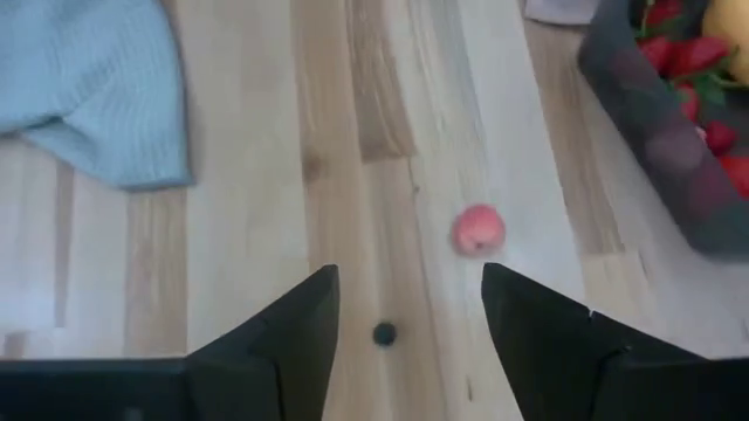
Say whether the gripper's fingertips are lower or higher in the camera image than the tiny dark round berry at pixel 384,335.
higher

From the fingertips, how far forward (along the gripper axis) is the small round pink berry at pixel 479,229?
4.6 inches

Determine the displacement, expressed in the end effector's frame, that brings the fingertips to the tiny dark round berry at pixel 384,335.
left: 0.2 inches; down: 3.9 inches; forward: 4.0 inches

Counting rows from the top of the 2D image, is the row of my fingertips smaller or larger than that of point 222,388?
smaller

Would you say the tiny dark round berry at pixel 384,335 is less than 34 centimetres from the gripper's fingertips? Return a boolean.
true

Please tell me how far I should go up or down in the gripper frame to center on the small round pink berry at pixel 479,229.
down: 1.4 inches

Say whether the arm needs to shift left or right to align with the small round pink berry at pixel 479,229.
right

